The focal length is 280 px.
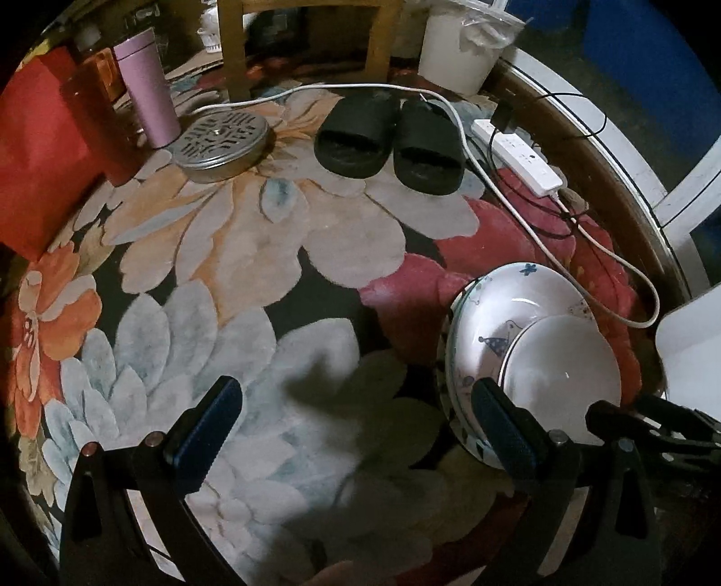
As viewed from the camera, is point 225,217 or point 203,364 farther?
point 225,217

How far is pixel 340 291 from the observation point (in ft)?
0.865

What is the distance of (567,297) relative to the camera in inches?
9.06

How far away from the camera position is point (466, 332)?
0.219 m

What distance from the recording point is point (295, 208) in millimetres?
295

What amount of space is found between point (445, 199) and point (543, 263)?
15.8cm

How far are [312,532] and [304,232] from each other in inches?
11.63

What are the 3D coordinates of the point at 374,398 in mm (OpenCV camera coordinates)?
(13, 85, 229)

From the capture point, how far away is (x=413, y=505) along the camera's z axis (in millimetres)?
192

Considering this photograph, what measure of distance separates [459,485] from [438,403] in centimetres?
8.6

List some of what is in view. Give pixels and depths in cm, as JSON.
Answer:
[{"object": "floral rug", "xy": [253, 253], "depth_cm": 26.9}, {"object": "perforated metal tin", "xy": [221, 144], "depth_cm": 28.1}]

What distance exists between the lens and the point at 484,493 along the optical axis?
0.195 meters

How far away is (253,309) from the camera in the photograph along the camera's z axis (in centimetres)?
24.7

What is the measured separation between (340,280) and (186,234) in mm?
191

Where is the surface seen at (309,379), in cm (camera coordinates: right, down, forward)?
(-4.3, 6.8, 22.9)

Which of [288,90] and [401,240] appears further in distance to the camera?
[288,90]

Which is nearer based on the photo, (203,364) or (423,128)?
(203,364)

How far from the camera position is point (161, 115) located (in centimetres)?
27.4
